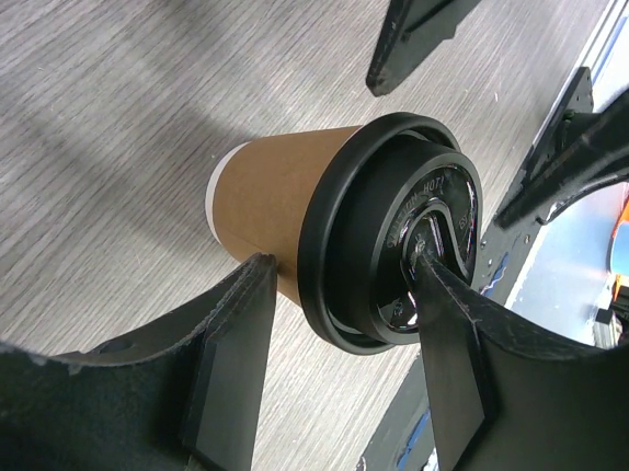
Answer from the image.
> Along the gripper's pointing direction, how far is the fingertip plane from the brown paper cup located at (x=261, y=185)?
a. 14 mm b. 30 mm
b
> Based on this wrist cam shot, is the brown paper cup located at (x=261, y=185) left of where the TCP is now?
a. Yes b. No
a
